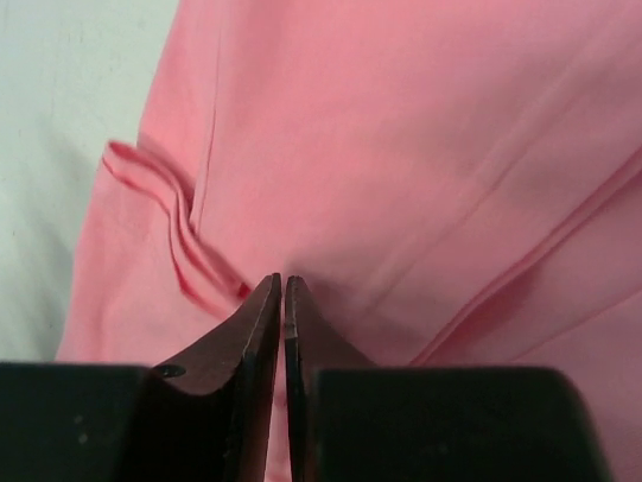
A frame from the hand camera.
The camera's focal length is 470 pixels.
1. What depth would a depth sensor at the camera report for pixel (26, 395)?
Approximately 1.3 inches.
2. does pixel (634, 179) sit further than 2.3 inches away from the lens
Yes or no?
Yes.
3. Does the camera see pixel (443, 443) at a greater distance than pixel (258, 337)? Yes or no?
No.
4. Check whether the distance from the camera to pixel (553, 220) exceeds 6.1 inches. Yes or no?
No.
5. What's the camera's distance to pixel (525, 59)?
Approximately 4.5 inches.
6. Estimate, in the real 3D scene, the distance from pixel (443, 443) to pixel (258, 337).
Approximately 2.7 inches.
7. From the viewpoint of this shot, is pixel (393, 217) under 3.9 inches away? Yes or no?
No.
